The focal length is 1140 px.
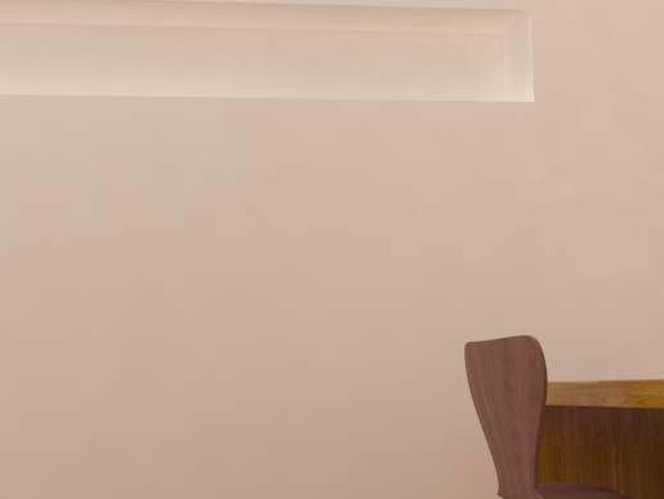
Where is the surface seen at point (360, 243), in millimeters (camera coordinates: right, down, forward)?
(75, -16, 3085)

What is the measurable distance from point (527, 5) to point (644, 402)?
5.23 feet

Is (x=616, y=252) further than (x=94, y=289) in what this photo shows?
Yes

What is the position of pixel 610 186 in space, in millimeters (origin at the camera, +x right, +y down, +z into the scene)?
(771, -173, 3260)

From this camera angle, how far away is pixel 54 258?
291cm

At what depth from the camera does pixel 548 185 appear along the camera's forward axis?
10.6ft

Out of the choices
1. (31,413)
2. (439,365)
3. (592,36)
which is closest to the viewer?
(31,413)

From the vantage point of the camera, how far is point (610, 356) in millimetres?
3198

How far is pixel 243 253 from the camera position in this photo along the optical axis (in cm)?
301

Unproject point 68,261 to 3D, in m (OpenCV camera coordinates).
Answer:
(-0.68, 0.03, 2.91)

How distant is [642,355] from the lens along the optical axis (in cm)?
322

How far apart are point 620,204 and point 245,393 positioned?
1.18 m

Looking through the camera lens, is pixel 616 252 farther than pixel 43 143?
Yes

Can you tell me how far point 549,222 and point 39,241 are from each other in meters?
1.38

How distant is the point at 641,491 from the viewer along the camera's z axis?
2.62 metres

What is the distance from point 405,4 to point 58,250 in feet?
3.81

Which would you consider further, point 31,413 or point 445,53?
point 445,53

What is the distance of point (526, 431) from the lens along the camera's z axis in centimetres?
205

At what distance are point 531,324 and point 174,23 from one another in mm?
1303

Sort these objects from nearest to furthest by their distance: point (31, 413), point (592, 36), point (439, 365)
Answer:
point (31, 413) → point (439, 365) → point (592, 36)

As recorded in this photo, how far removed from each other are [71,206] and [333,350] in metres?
0.78

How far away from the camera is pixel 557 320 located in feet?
10.4

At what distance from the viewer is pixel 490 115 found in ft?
10.5
